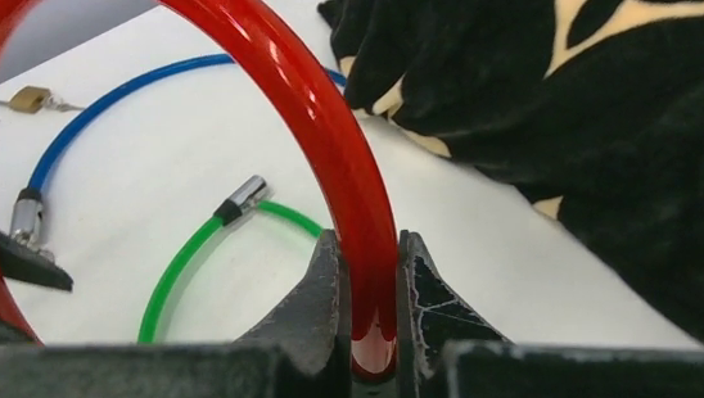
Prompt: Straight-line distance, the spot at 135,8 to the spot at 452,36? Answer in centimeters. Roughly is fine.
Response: The segment joining the spot at 135,8 and the spot at 452,36 has a length of 56 centimeters.

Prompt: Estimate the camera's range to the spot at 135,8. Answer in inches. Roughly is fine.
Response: From the viewpoint of this photo, the spot at 135,8 is 33 inches away.

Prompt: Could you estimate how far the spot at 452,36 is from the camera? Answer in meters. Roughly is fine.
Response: The spot at 452,36 sits 0.47 meters from the camera.

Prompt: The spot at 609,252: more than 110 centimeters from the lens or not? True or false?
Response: False.

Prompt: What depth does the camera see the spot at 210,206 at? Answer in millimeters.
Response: The estimated depth of the spot at 210,206 from the camera is 557 millimeters.

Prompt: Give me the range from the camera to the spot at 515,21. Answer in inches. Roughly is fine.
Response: The camera is separated from the spot at 515,21 by 17 inches.

